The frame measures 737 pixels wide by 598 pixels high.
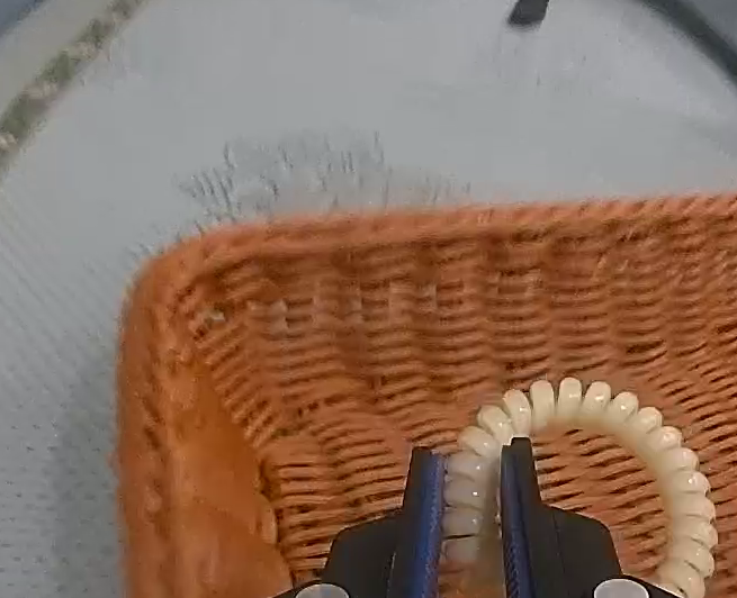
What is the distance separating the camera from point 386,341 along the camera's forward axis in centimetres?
21.8

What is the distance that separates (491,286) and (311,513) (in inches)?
3.56

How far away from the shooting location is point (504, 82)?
1.557 feet

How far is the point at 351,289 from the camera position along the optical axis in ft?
0.685

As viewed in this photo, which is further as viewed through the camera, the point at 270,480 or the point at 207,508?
the point at 270,480

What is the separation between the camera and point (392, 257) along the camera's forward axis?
206 mm

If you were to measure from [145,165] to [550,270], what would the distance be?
0.745 feet

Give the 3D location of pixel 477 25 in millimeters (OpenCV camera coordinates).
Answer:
(94, -250, 591)

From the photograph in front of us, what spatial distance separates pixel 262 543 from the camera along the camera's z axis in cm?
17.0

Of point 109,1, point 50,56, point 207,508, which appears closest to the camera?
point 207,508

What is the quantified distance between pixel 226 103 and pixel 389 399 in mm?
263

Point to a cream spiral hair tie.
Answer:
[627, 441]

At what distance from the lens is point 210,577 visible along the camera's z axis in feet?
0.424

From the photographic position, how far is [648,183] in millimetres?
380

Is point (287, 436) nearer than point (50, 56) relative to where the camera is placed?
Yes

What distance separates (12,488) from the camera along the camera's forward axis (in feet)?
0.652

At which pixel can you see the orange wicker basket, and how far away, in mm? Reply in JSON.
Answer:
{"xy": [205, 363], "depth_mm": 187}

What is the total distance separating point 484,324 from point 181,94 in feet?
0.960

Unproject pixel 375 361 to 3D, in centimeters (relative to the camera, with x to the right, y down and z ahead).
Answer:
(0.2, 2.0, 22.0)
